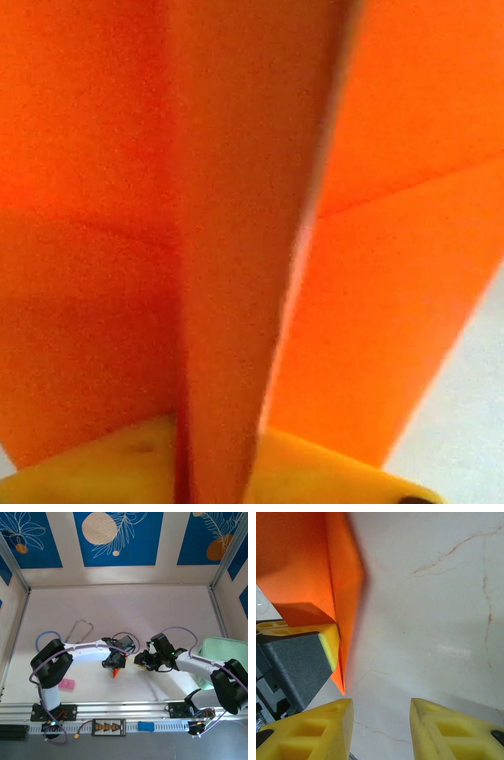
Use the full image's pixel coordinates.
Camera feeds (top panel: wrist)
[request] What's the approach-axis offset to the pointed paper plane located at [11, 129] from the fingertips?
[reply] ~10 mm.
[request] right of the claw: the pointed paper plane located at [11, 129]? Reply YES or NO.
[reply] NO.
